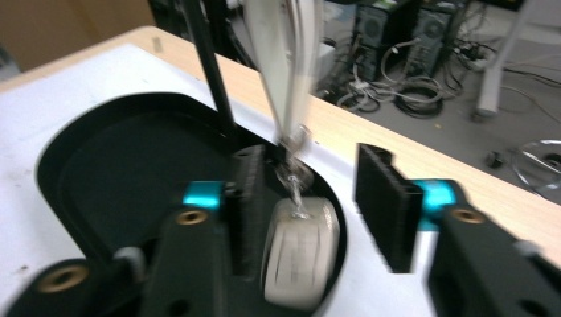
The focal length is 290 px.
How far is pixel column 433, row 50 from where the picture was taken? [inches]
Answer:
Somewhere near 55.1 in.
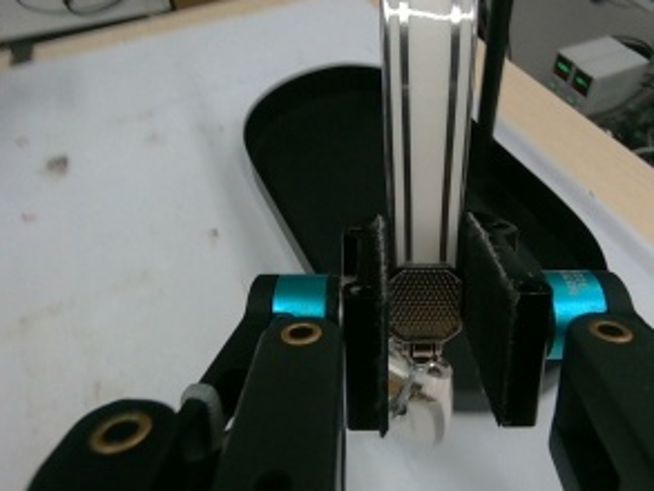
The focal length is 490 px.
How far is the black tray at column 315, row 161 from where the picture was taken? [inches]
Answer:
Somewhere near 14.5 in.
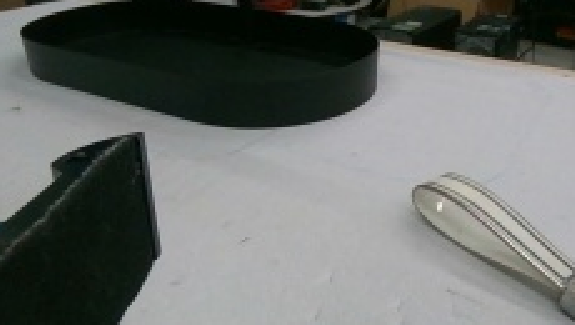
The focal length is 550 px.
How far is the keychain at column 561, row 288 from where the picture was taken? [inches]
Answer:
Somewhere near 7.0 in.
